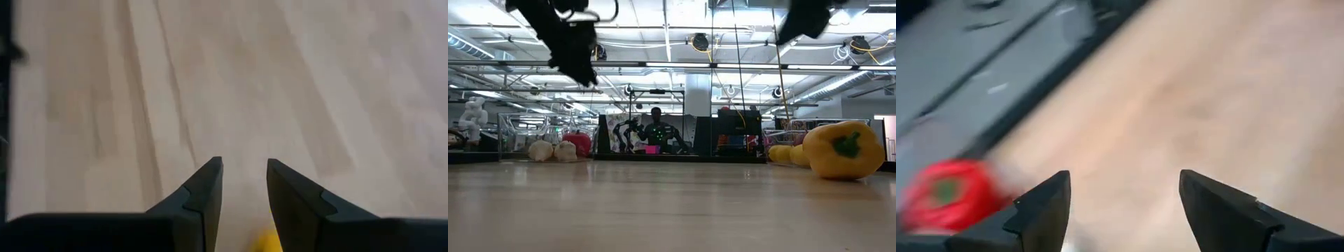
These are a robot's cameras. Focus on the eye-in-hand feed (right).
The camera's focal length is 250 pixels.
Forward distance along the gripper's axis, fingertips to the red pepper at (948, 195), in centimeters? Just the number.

10.3

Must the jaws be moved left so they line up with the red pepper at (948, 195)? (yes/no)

Yes

